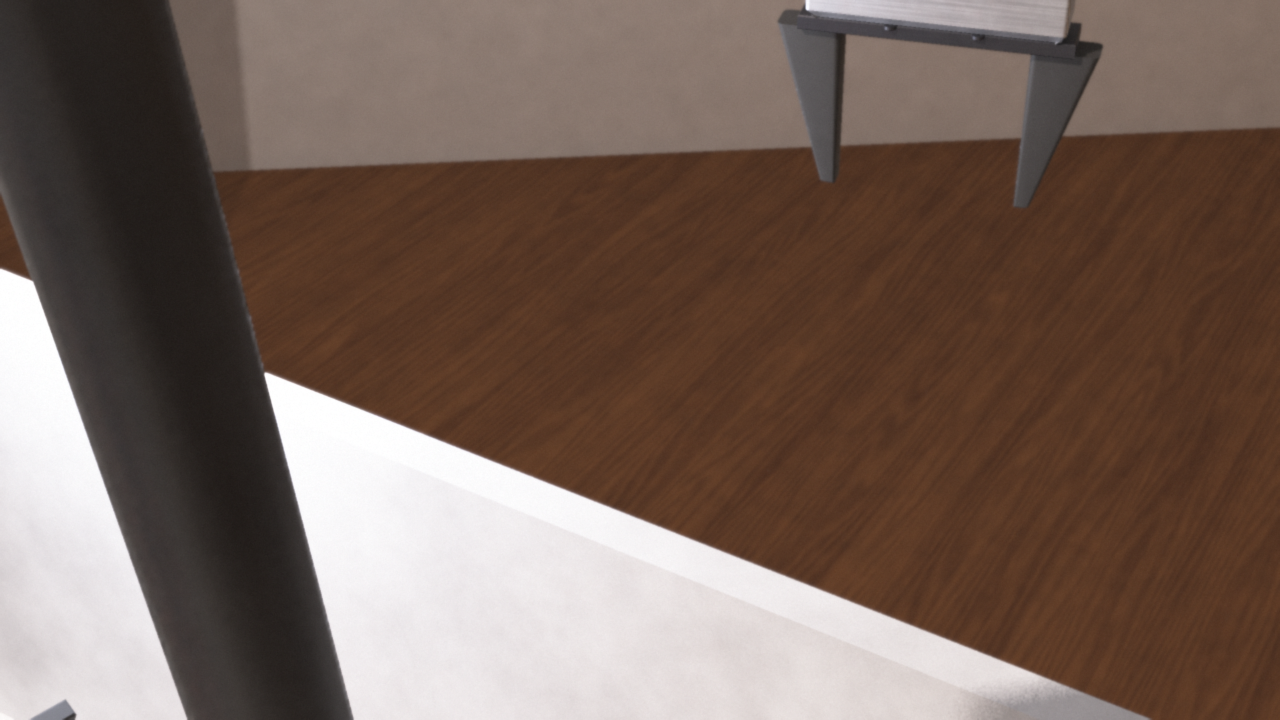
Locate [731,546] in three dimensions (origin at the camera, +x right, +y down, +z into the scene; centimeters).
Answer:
(13.0, 26.4, 253.6)

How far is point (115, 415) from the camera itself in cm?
37.7

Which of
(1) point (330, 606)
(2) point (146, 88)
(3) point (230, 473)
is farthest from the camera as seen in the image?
(1) point (330, 606)

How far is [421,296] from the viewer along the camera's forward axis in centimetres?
308.0

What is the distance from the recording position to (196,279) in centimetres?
36.3

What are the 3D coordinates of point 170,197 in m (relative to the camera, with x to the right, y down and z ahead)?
(-0.092, -0.032, 0.349)

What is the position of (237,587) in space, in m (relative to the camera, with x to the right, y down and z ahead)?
(-0.093, 0.053, 0.414)

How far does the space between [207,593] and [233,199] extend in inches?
119.37

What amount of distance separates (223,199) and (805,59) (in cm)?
277.1

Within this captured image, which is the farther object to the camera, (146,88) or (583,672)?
(583,672)

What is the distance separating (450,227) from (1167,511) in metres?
1.38

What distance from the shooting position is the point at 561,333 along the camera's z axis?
9.828 ft

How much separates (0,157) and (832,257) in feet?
9.67

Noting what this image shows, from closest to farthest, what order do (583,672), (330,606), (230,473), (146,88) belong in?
1. (146,88)
2. (230,473)
3. (583,672)
4. (330,606)

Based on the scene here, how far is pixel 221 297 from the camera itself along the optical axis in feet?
1.22

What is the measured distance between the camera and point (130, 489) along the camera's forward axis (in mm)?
393

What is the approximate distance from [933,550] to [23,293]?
1.91 m

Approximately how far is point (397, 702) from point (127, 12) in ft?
1.61

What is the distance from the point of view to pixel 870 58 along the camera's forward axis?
11.610 ft

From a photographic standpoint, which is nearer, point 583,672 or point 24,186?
point 24,186

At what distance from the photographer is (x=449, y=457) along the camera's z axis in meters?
0.70

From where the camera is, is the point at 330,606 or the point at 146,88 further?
the point at 330,606

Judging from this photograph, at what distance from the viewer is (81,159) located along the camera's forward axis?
334 mm
